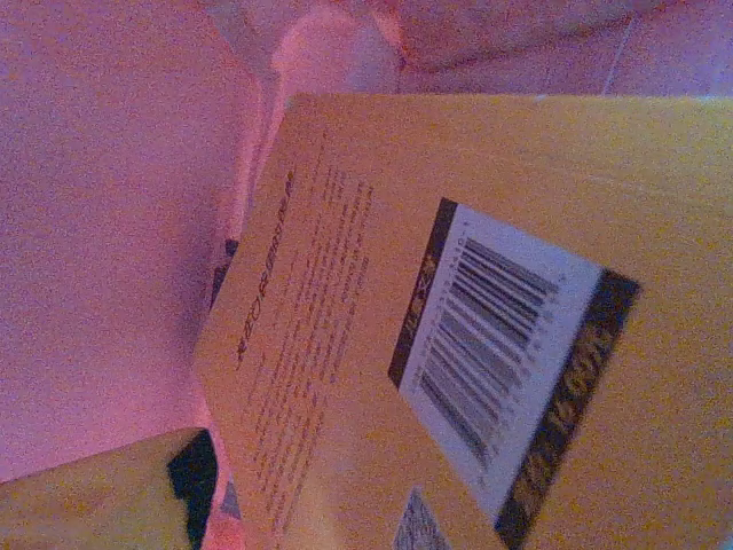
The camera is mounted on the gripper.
what depth is the point at 198,534 at
Say it as you would aloud. Answer: nine centimetres
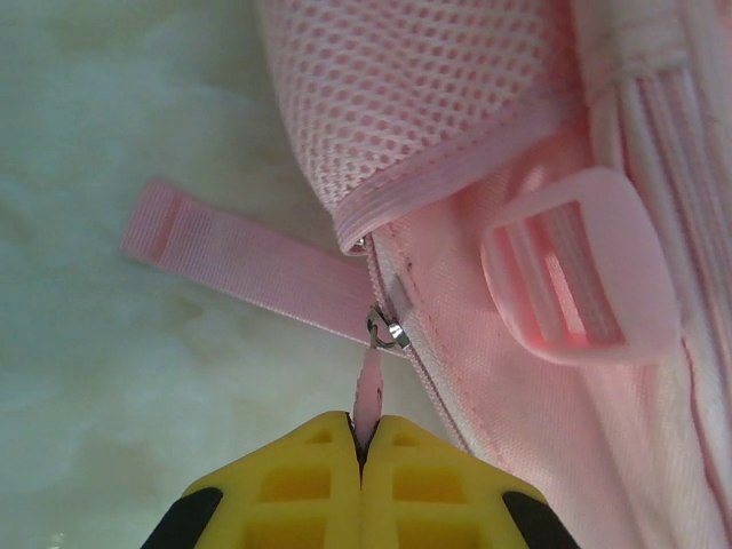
what depth is the point at 319,400 at
Say it as you would aloud. Answer: sixteen centimetres
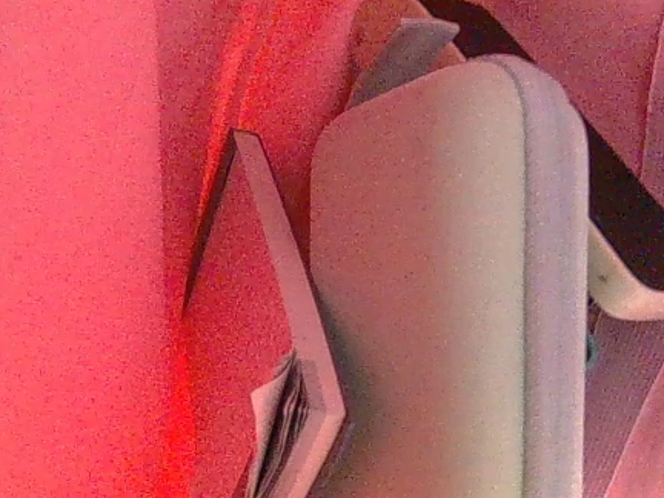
what depth is the point at 495,346 at
Say it as you would aloud. Answer: eleven centimetres
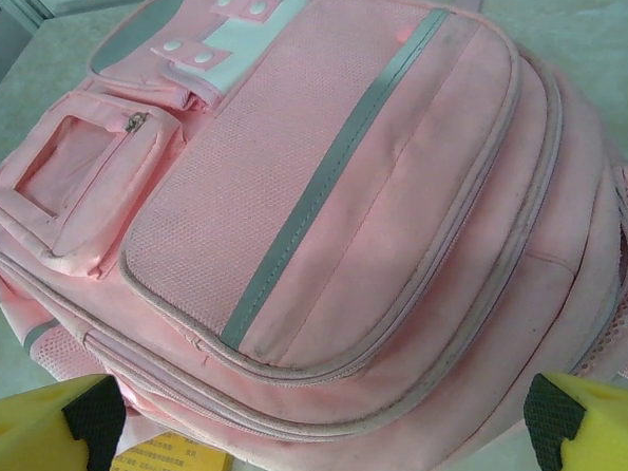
what depth is the point at 209,403 at
Say it as you would aloud. Answer: twenty centimetres
